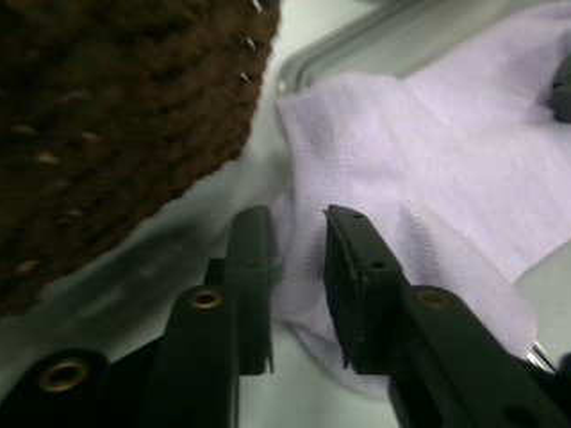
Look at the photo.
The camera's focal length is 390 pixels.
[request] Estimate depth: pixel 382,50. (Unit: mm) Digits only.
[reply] 170
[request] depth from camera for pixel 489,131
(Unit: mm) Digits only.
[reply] 143
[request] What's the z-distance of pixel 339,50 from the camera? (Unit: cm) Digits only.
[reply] 16.4
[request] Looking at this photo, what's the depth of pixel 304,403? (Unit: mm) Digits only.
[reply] 111
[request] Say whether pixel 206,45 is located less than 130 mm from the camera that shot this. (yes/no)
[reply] yes
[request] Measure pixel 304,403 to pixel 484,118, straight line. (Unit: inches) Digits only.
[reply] 4.6
